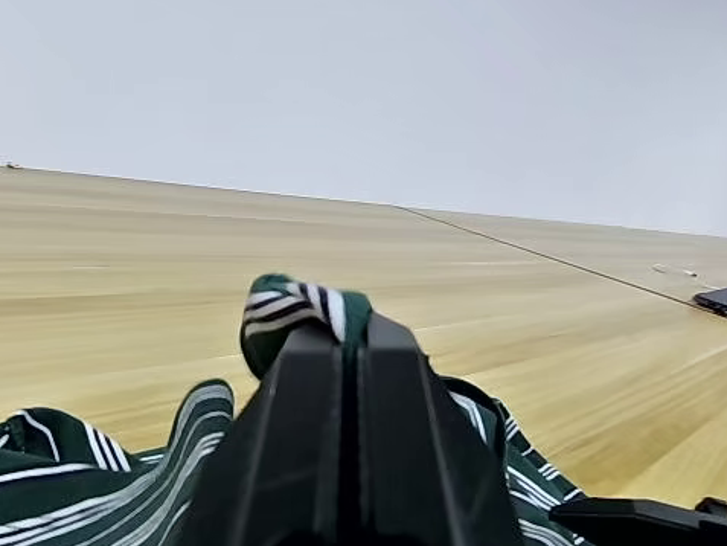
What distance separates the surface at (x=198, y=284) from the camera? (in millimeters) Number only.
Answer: 442
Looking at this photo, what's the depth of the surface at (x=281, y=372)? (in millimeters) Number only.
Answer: 70
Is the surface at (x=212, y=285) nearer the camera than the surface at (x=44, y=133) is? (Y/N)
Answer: Y
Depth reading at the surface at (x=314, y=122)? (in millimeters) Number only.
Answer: 904
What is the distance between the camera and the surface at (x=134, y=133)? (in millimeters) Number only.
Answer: 734
